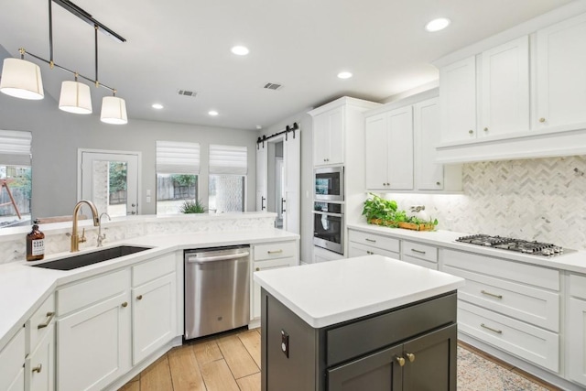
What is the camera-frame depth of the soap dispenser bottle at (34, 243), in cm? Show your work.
Edge pixels: (35, 221), (35, 260)
True size parallel to the image plane ≈ 25.8 cm
Size in the image = 260 - 221 = 39 px
Focal length ≈ 290 px
Distance = focal length · true size / size in the image = 290 · 25.8 / 39 = 191.8 cm
